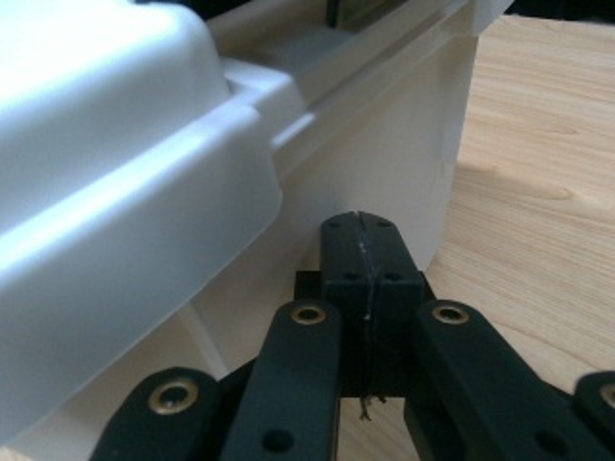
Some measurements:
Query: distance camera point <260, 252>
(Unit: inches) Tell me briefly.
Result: Somewhere near 3.4 in.
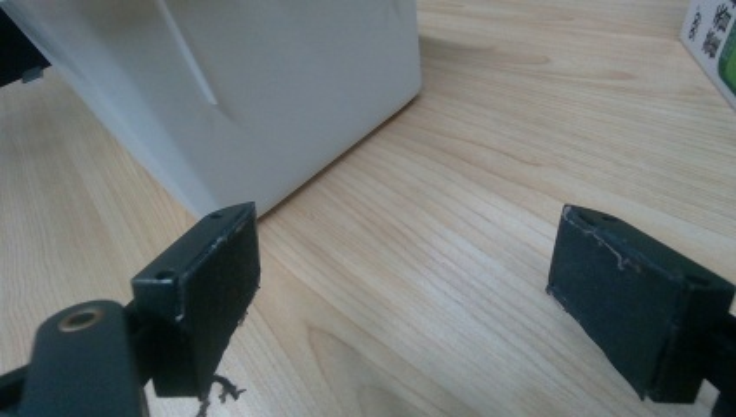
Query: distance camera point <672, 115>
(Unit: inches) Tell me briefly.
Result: Somewhere near 7.3 in.
